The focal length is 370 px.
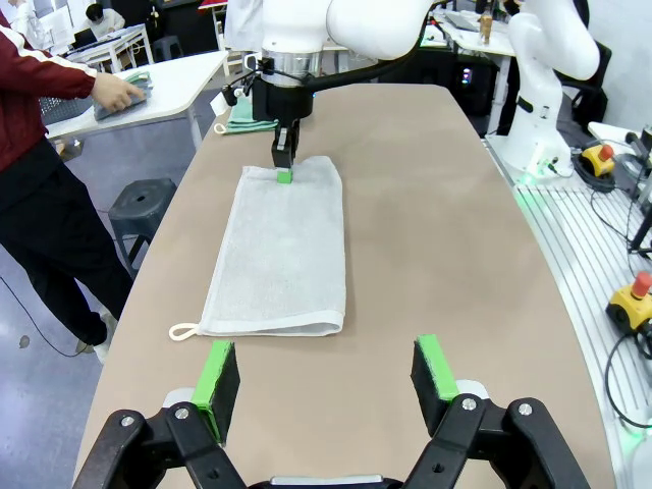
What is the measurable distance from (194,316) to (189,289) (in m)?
0.04

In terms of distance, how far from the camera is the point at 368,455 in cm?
32.0

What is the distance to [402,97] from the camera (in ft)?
2.83

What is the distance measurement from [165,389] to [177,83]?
107.5cm

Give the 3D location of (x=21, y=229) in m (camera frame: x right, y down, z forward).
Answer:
(-0.763, -0.055, 0.708)

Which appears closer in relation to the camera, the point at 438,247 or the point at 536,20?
the point at 438,247

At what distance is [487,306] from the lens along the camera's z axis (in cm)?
43.1

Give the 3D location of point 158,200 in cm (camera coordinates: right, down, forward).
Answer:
(-67.7, -20.9, 139.5)

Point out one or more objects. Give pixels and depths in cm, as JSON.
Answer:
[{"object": "cream towel", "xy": [280, 255], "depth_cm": 50.7}, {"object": "stool", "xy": [143, 199], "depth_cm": 141.3}]

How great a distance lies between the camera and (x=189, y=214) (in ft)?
1.91

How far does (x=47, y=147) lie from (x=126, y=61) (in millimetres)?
2843

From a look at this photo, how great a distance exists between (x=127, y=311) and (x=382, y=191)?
0.43 metres

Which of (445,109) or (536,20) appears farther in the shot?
(445,109)

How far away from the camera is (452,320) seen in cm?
42.1

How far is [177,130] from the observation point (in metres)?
2.73

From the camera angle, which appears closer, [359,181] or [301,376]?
[301,376]

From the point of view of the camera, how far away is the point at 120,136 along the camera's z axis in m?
2.81

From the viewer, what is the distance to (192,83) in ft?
3.52
